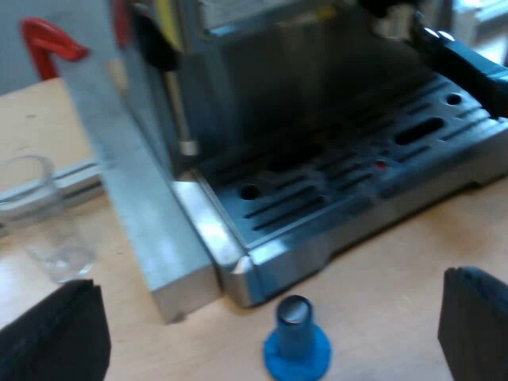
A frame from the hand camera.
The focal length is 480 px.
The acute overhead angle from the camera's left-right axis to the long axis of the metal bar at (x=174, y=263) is 63°.
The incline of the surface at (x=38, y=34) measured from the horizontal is 60°.
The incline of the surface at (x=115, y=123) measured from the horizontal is 1°.
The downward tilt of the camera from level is 45°.
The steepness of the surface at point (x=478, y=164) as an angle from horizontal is 81°.
